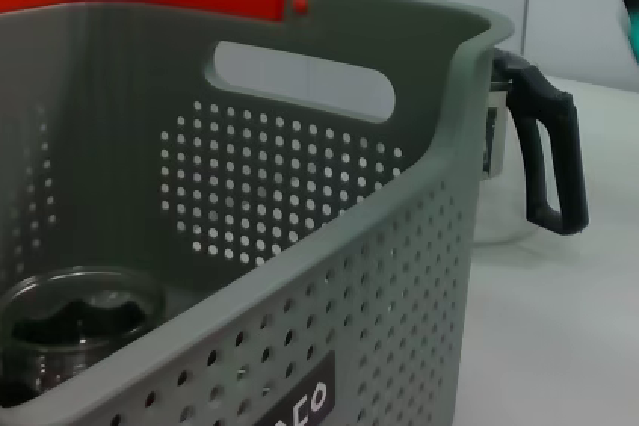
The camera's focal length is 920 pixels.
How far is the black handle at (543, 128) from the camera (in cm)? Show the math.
Actual size ≈ 10.9 cm
Opposite edges: (530, 65), (566, 233)
Apparent size = √((566 − 530)² + (233 − 65)²) = 172 px
Depth = focal length × actual size / apparent size = 920 × 10.9 / 172 = 58.3 cm
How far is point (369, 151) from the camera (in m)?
0.442
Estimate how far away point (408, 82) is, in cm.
42.2
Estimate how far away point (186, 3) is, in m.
0.473
